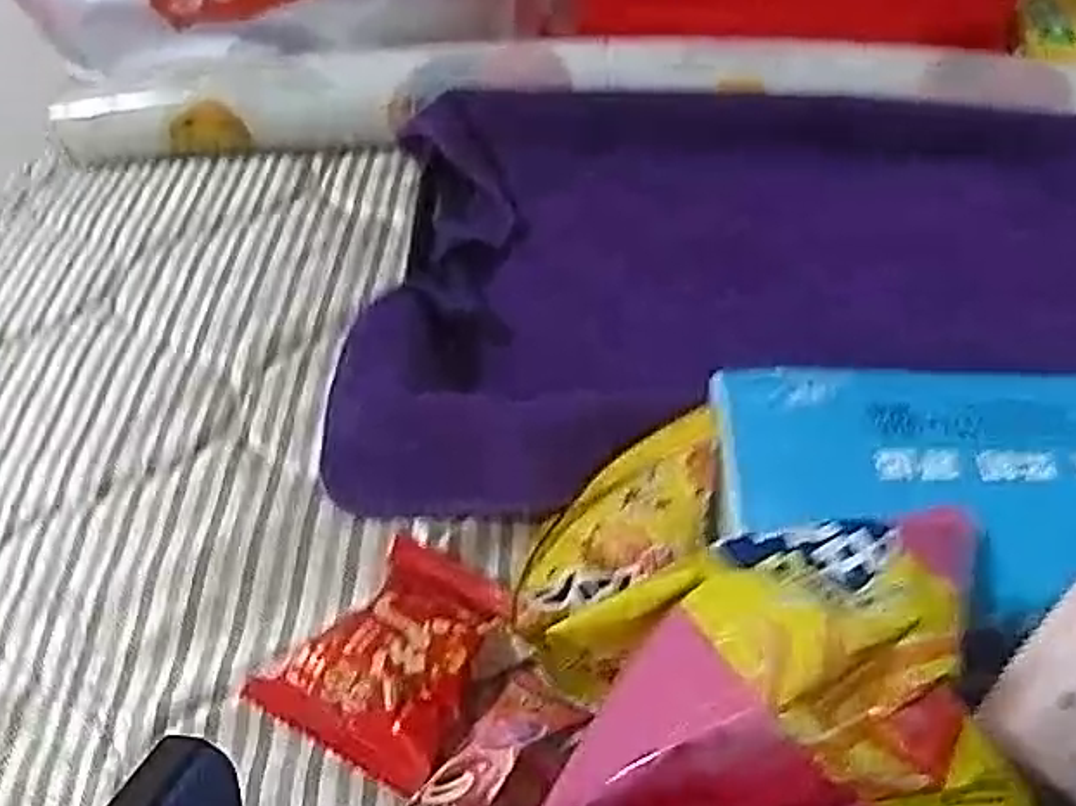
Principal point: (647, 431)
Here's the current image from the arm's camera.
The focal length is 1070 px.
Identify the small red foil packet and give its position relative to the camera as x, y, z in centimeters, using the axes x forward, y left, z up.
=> (25.6, 7.4, -5.6)
